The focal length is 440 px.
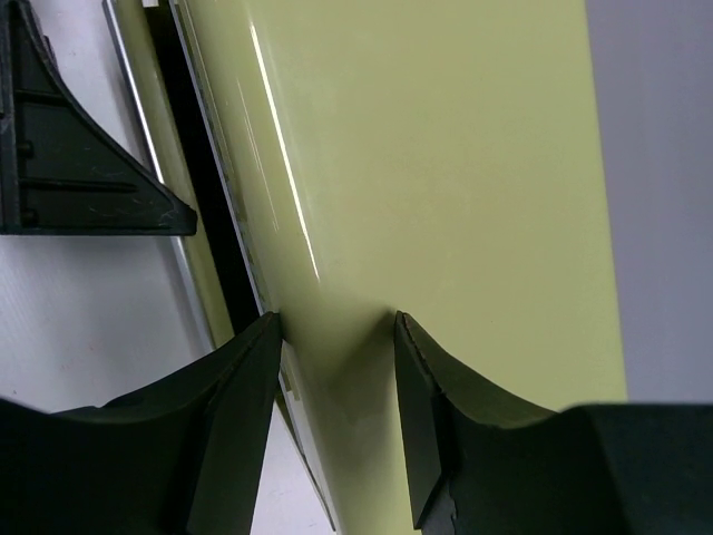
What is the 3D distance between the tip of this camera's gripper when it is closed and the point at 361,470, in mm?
52

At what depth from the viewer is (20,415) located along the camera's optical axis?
0.122 ft

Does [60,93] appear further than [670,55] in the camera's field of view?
No

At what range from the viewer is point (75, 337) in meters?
0.298

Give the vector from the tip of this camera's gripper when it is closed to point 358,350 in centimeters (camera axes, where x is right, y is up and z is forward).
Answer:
(0.7, -0.8, -0.7)

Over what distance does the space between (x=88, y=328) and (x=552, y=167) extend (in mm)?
303

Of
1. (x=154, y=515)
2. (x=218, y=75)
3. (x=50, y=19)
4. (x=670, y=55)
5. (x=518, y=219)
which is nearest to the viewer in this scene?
(x=154, y=515)

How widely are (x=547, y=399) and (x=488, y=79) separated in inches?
5.00

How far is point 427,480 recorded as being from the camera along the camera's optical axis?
8.4 cm

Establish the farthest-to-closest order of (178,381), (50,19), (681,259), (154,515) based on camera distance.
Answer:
(681,259) → (50,19) → (178,381) → (154,515)

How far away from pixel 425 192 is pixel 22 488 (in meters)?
0.128

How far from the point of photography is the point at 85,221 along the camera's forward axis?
0.209m

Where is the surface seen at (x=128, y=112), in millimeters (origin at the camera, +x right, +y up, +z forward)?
(-154, 109, 291)

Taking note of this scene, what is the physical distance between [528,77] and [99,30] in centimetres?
27.5

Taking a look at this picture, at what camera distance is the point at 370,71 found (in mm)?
133

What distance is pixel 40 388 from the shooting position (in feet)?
0.965

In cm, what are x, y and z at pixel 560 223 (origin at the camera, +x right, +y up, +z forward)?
(7.9, 2.0, 16.8)

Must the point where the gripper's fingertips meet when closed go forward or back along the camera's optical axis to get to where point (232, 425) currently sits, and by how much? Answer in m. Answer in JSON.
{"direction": "back", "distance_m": 0.062}

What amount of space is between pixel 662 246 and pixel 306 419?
39.4cm

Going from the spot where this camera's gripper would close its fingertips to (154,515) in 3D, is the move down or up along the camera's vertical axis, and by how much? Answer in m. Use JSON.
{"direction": "down", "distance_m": 0.018}

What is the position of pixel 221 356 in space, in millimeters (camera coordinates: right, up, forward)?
(-32, -19, 103)

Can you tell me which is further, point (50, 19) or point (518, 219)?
point (50, 19)

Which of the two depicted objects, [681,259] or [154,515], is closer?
[154,515]

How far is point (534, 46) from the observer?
0.498ft

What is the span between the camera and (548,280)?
170 millimetres

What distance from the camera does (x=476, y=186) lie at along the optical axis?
0.499ft

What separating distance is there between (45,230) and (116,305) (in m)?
0.118
